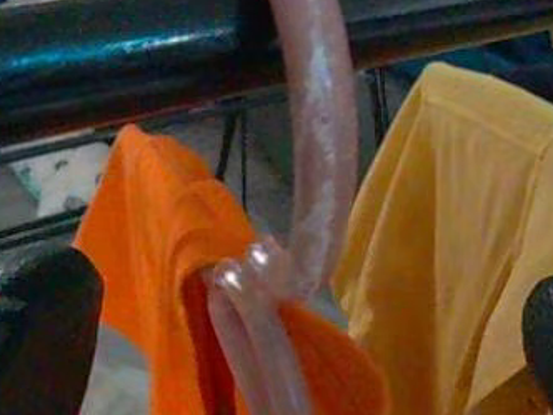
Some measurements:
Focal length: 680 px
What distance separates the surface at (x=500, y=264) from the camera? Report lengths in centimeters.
28.9 centimeters
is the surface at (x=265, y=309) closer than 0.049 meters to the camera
Nope
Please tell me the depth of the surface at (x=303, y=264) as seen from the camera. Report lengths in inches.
3.6 inches
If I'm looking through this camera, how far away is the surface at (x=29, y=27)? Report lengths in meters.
0.092 meters
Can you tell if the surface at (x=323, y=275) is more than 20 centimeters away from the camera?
Nope
